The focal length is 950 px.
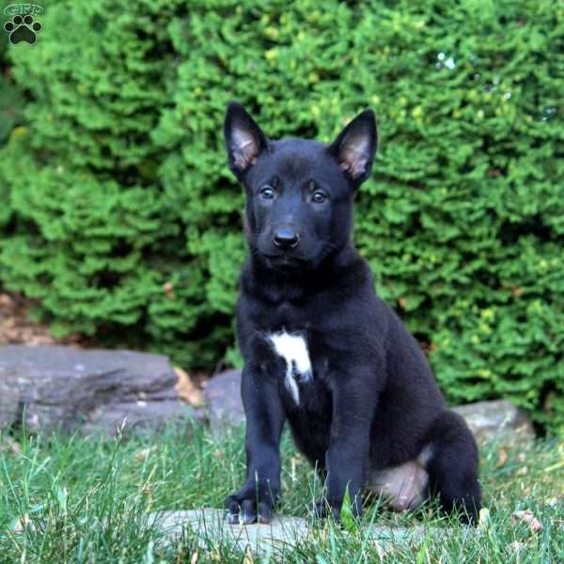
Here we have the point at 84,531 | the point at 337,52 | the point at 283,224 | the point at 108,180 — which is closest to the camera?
the point at 84,531

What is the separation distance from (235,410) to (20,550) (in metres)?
2.92

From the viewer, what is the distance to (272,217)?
3.56 m

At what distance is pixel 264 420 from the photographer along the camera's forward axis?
352 centimetres

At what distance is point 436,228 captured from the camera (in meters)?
5.63

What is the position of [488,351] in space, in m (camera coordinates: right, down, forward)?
(1.23, 0.41, 5.71)

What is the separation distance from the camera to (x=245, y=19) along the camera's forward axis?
609 centimetres

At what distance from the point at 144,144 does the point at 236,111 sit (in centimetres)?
313

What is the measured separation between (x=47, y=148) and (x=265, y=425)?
414 centimetres

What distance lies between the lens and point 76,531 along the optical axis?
8.91ft

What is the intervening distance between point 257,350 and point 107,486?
804 millimetres

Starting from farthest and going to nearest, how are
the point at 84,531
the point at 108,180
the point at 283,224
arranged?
the point at 108,180 > the point at 283,224 > the point at 84,531

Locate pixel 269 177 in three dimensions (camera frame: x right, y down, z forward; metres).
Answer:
(-0.05, -0.40, 3.63)

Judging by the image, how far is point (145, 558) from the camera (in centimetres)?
262

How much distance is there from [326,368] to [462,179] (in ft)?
7.67

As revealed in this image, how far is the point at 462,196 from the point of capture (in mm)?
5605

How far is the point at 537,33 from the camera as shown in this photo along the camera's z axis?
5.41 metres

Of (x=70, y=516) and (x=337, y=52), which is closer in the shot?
(x=70, y=516)

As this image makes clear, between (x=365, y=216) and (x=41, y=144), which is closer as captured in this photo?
(x=365, y=216)

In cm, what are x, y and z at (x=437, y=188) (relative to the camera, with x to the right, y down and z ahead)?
(91, -54, 555)

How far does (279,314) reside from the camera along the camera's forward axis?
3568 millimetres

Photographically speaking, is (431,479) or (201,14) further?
(201,14)

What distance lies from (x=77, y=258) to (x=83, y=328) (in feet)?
1.65
